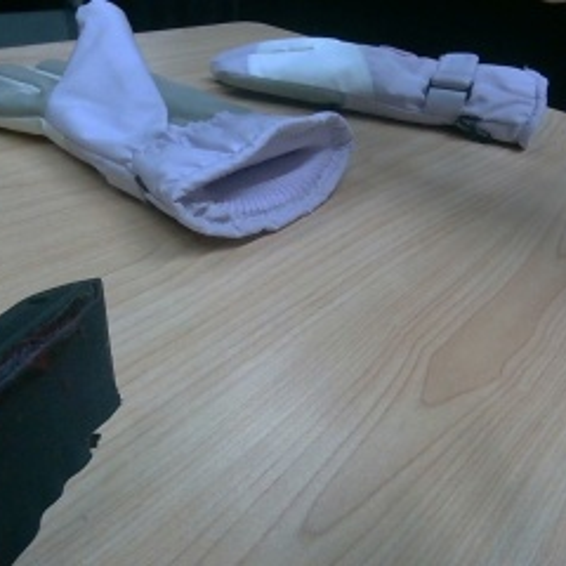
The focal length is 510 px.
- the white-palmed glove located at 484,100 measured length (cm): 22.6
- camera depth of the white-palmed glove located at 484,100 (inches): 14.0
